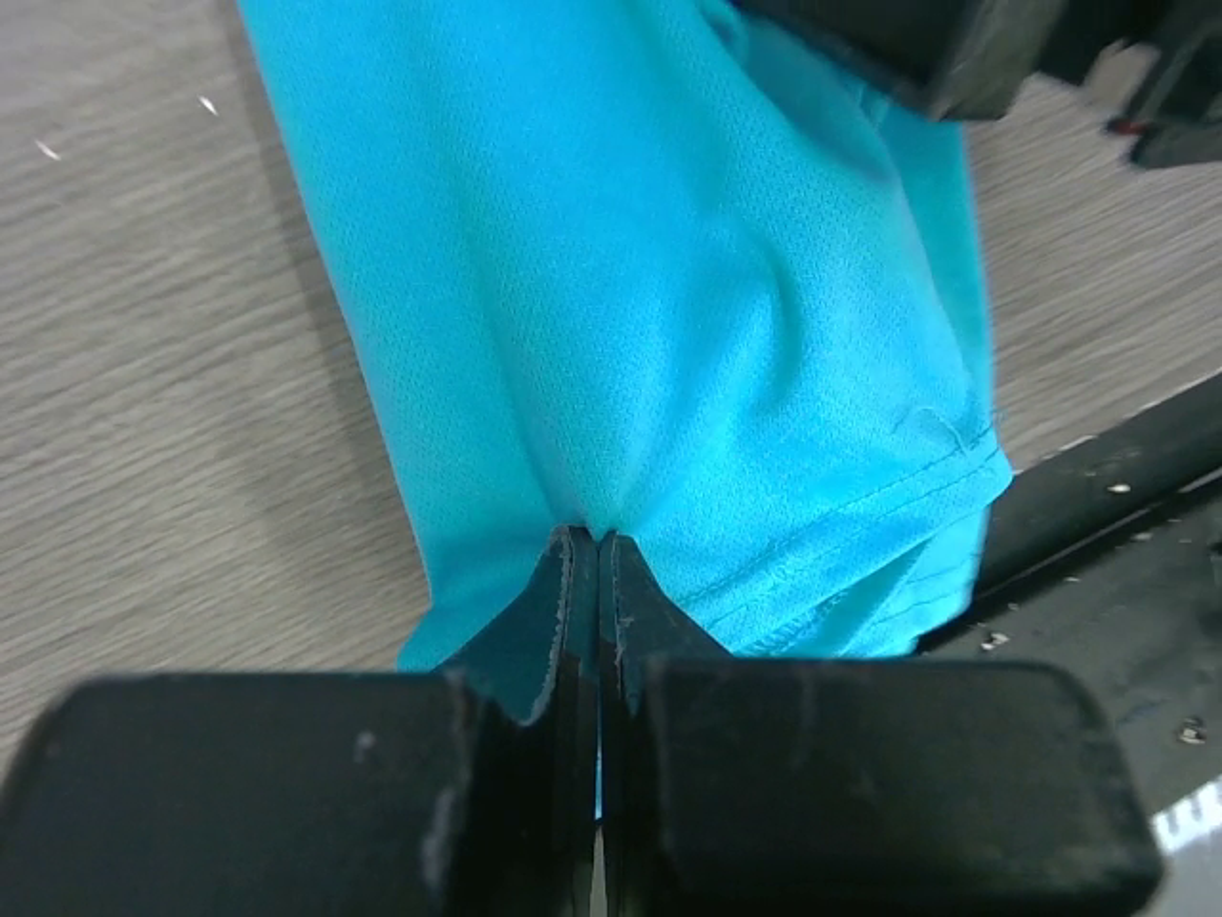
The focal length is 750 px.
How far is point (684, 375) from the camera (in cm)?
14.6
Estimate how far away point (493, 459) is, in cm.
15.7
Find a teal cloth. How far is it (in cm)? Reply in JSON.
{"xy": [655, 272], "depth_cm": 14.6}
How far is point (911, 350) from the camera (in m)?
0.155
